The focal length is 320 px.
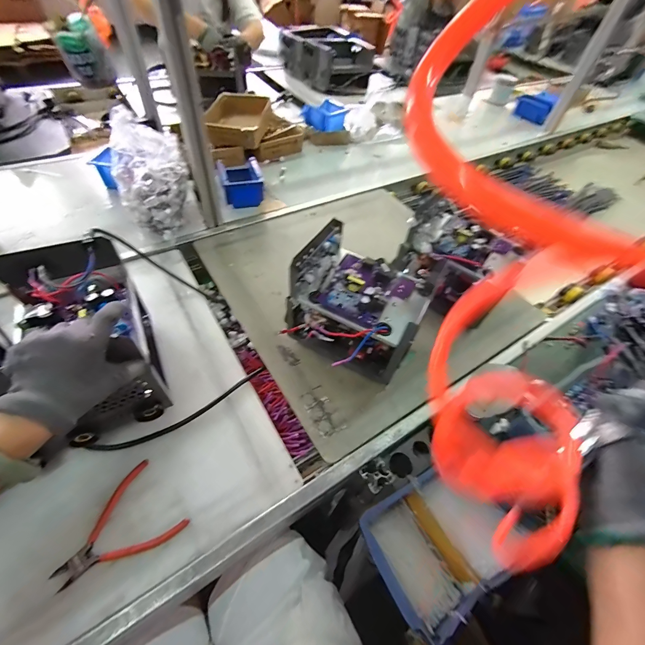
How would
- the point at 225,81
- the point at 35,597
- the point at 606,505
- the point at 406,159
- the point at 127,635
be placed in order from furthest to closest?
1. the point at 225,81
2. the point at 406,159
3. the point at 127,635
4. the point at 35,597
5. the point at 606,505

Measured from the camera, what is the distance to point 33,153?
106.6 centimetres

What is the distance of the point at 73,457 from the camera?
0.47 metres

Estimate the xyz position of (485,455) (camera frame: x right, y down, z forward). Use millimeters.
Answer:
(267, 218, 523)

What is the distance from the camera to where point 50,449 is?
44.4 cm

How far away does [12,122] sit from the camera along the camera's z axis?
108.2cm

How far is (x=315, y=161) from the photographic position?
1094mm

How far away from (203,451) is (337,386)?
239 mm

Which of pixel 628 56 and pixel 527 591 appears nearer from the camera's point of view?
pixel 527 591

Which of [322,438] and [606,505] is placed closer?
[606,505]

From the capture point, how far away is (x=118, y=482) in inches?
17.83

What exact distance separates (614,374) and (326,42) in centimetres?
176.5

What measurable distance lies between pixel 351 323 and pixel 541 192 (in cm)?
115.5

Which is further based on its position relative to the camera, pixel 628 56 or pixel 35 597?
pixel 628 56

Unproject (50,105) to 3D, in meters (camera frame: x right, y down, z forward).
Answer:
(-0.972, -0.775, 1.141)

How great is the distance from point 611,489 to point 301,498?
1.169 ft

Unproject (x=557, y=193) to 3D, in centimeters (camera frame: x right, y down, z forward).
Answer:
(87.9, -48.1, 119.2)

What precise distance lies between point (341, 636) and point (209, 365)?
0.46 metres

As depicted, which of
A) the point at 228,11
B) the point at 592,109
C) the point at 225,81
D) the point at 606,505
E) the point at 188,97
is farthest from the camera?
the point at 592,109

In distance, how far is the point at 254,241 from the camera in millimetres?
795

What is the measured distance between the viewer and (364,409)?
55.3 cm

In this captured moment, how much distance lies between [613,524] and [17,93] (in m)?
2.00

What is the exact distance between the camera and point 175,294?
26.63 inches
